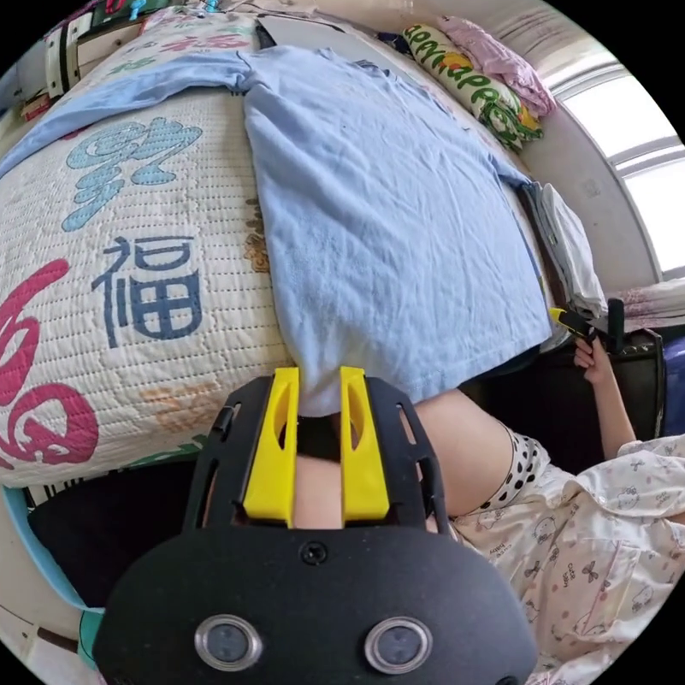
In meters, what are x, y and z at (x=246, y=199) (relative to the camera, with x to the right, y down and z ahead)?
(-0.103, -0.163, 0.233)

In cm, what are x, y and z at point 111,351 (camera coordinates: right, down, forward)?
(-19.0, 0.2, 14.1)

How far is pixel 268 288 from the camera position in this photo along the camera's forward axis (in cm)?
21.6

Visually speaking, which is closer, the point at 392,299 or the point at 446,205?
the point at 392,299

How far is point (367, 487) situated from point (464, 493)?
0.37m

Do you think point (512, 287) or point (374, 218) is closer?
point (374, 218)

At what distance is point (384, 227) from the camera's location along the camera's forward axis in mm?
264

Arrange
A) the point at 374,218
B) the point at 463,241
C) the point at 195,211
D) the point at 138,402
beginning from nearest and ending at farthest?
the point at 138,402 → the point at 195,211 → the point at 374,218 → the point at 463,241

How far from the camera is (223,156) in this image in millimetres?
229

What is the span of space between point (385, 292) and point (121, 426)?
29.3cm

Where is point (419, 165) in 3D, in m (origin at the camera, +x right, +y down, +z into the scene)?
(0.133, -0.296, 0.335)

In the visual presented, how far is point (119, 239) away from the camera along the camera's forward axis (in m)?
0.16

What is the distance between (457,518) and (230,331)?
493mm

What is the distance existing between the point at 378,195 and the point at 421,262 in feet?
0.33

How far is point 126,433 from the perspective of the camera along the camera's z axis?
6.22 inches

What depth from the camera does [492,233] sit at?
399 mm

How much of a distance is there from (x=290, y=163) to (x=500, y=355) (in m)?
0.40

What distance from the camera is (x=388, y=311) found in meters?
0.25

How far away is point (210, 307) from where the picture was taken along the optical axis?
0.19m

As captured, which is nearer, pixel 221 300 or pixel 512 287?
pixel 221 300

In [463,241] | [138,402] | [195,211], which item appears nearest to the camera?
[138,402]

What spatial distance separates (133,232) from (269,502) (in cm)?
26.4

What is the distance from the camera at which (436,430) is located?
0.28 meters
